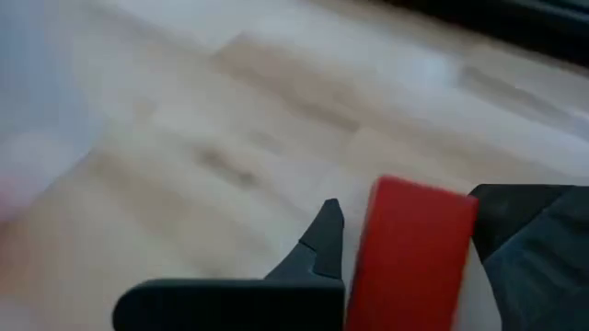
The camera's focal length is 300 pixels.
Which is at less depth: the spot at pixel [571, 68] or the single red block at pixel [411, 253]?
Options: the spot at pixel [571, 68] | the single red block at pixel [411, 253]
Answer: the single red block at pixel [411, 253]
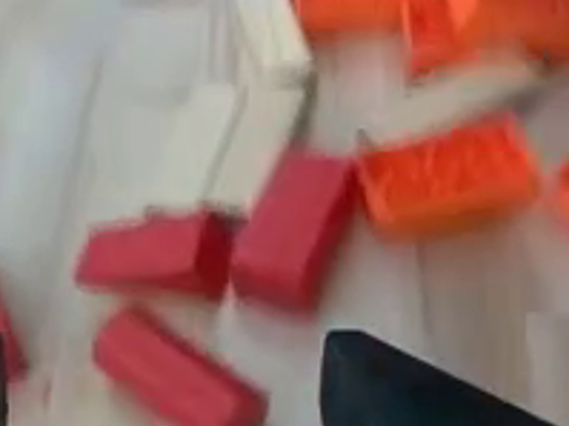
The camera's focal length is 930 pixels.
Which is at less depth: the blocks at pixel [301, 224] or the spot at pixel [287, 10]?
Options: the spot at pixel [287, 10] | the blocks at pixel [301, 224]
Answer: the blocks at pixel [301, 224]
